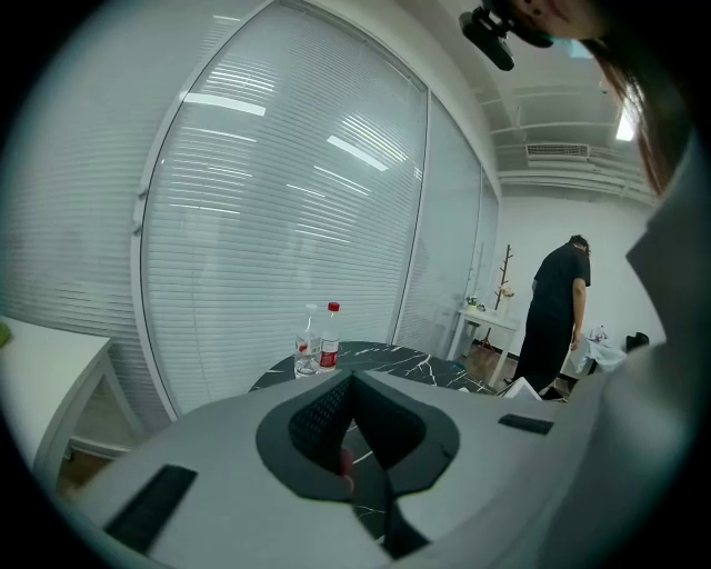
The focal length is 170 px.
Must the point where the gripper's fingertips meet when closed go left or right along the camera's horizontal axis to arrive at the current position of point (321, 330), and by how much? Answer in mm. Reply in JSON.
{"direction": "left", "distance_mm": 98}

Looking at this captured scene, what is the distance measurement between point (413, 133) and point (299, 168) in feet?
2.36

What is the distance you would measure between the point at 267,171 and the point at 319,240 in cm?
28.7

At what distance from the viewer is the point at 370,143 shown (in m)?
0.59

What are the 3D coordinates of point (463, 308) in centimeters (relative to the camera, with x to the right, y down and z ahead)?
(111.4, 25.6, 153.7)

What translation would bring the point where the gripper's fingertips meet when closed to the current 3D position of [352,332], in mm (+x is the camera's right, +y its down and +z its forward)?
(-21, 183, 671)

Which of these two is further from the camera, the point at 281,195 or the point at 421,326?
the point at 421,326

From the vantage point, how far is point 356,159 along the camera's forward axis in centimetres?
58.0

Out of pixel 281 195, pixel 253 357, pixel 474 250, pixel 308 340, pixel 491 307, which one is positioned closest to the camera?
pixel 308 340

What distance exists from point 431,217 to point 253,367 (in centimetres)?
117.3

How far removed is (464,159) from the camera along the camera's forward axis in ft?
3.62

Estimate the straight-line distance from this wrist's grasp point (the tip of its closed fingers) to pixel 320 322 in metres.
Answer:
0.34

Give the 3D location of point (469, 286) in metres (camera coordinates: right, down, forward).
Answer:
(1.217, 0.028, 1.587)

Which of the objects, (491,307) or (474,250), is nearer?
(474,250)

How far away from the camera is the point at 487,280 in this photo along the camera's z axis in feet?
6.80

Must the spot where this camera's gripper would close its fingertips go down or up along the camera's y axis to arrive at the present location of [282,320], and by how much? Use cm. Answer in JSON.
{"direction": "down", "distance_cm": 8.1}

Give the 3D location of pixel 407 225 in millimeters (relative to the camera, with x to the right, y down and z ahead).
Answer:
(270, -306, 827)

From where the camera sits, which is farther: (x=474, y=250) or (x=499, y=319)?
(x=474, y=250)

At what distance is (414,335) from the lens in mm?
1102

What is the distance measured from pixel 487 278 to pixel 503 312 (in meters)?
0.91

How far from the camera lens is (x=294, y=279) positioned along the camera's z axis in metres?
0.57

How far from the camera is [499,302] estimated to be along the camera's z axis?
81.39 inches

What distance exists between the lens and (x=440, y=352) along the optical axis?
1.53 meters

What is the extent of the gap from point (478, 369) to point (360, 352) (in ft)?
6.57

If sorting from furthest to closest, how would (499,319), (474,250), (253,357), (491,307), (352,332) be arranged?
(491,307) > (474,250) > (499,319) > (352,332) > (253,357)

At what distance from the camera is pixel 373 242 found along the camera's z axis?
72.8cm

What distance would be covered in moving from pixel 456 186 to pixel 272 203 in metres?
1.28
